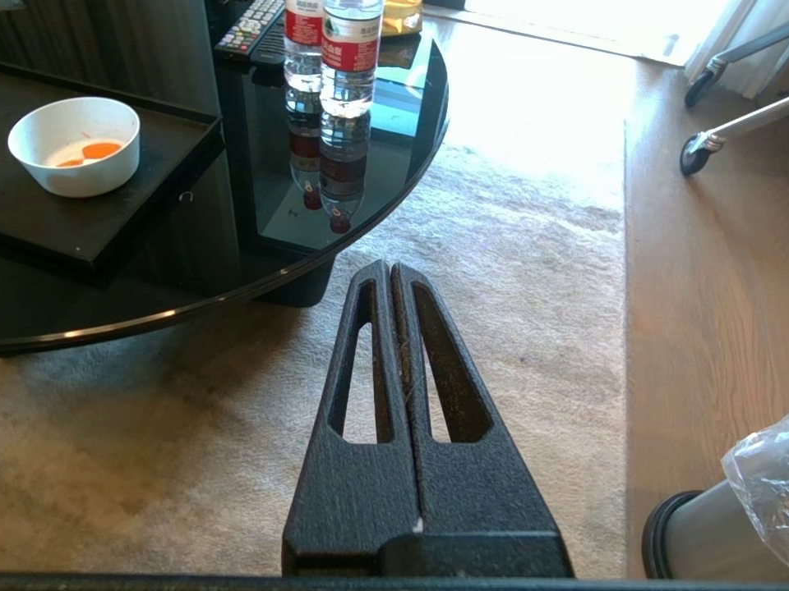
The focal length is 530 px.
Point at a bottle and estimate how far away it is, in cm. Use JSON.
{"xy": [344, 54], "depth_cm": 56.8}
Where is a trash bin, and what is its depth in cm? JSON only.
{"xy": [776, 526], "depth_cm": 50.7}
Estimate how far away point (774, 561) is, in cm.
55.5
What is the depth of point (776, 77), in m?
1.564
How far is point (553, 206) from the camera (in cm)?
122.9
